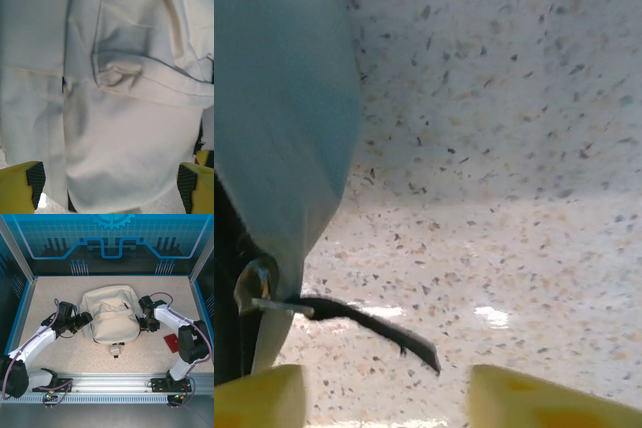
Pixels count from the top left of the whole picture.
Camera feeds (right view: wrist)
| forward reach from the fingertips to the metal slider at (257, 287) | 7 mm. |
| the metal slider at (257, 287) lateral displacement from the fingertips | 28 mm left. |
